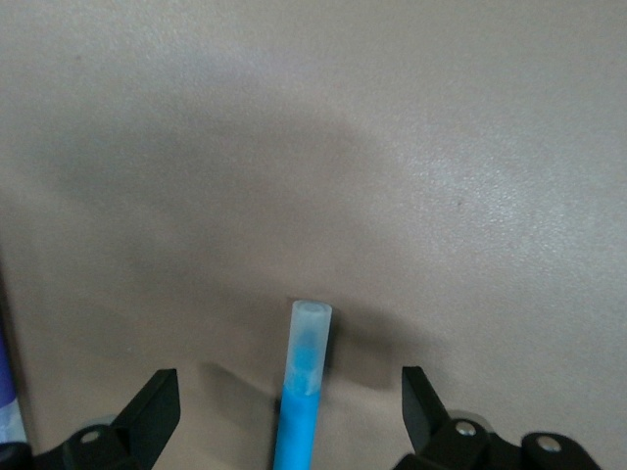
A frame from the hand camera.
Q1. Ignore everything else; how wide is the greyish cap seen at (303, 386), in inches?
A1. 0.6 inches

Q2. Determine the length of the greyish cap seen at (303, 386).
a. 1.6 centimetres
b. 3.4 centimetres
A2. b

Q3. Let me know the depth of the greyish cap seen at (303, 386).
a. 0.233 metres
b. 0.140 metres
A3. b

